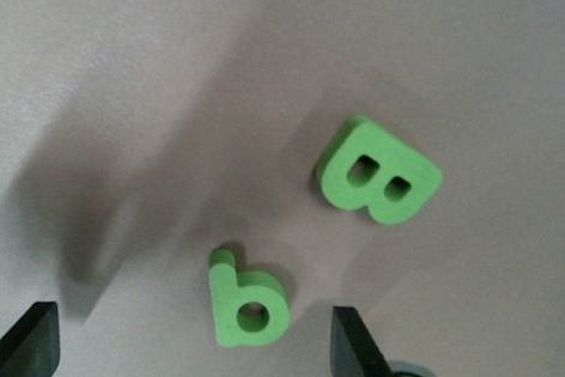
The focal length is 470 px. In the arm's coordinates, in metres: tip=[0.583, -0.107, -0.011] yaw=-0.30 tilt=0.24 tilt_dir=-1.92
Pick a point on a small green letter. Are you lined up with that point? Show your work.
Small green letter: at (236, 291)
Spot straight below the gripper: (196, 328)
Error right in the picture ≈ 0.014 m
Error up in the picture ≈ 0.024 m
Picture right, in the arm's axes = (cos(yaw), sin(yaw)) = (cos(-0.30), sin(-0.30)) = (0.955, -0.296)
Picture up, in the arm's axes = (-sin(yaw), cos(yaw)) = (0.296, 0.955)
Move = error right × picture right + error up × picture up = 0.014 × (0.955, -0.296) + 0.024 × (0.296, 0.955) = (0.020, 0.019) m
New position = tip + move = (0.583, -0.107) + (0.020, 0.019) = (0.603, -0.088) m
Length of the move = √(0.020² + 0.019²) = 0.028 m
Lined up (within 0.02 m)? 0.028 ≥ 0.02, so no
